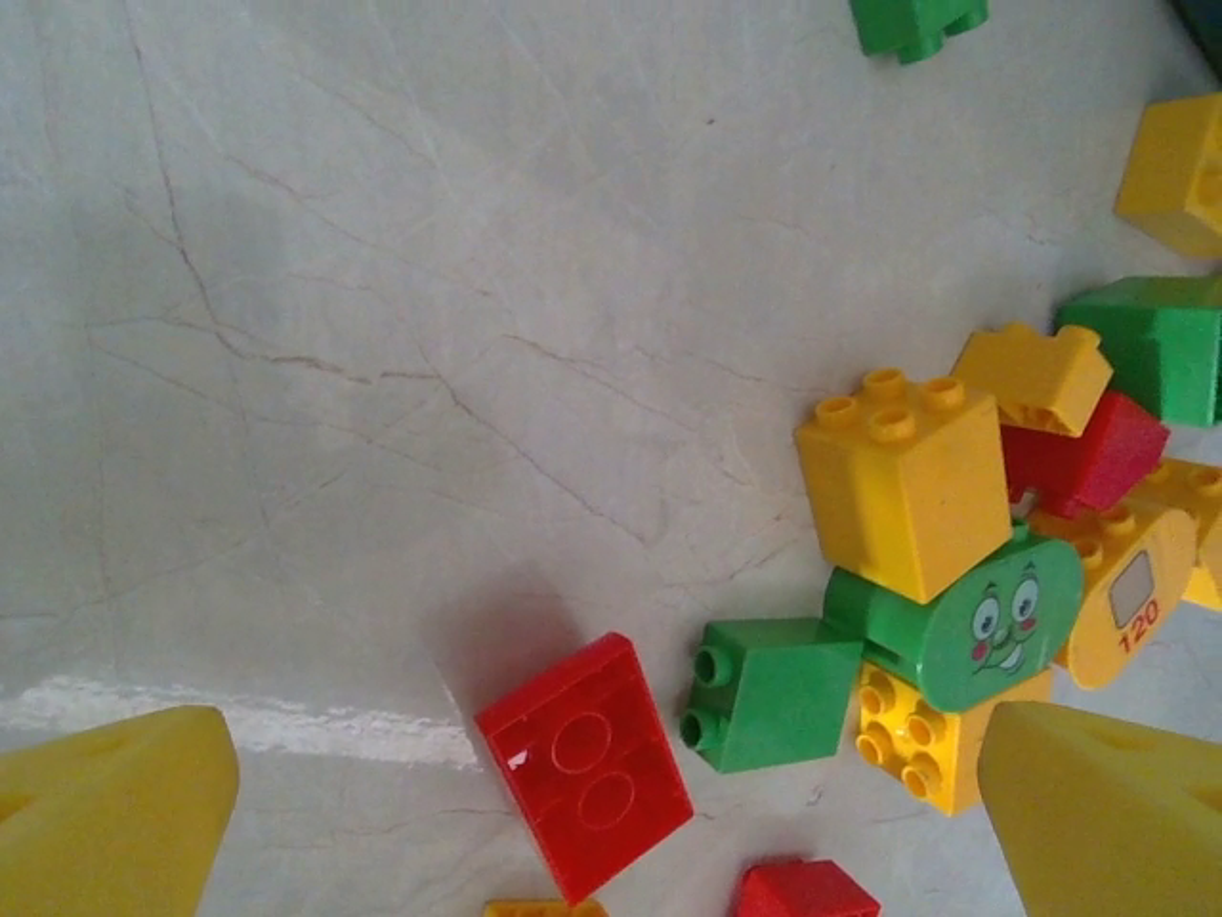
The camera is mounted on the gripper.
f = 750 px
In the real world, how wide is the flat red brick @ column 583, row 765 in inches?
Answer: Close to 1.2 in.
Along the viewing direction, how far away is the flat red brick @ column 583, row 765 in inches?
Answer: The flat red brick @ column 583, row 765 sits about 5.6 in away.
